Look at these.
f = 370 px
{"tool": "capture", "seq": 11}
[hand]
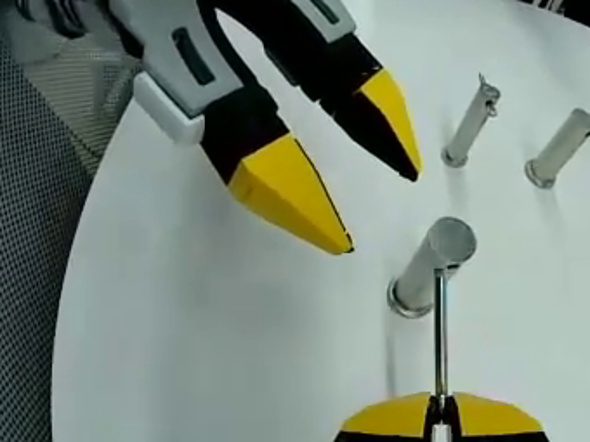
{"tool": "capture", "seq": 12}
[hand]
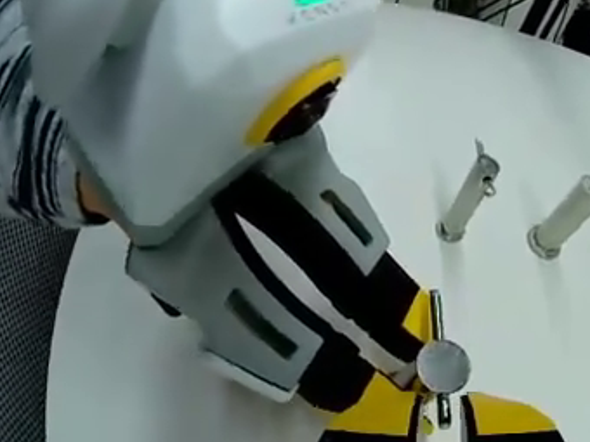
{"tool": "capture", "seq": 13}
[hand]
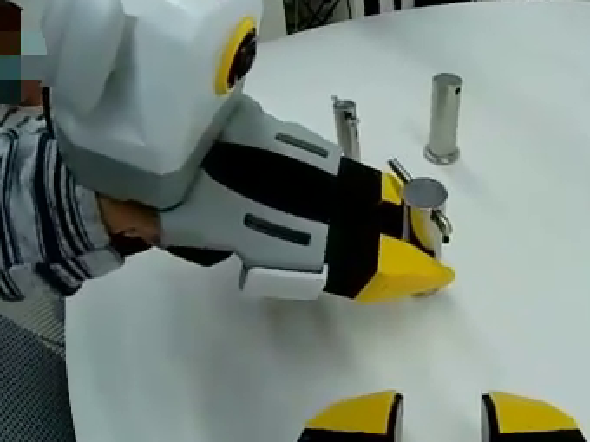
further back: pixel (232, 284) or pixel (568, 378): pixel (232, 284)
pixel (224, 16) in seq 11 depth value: 33.3cm
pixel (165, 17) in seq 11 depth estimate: 11.2cm
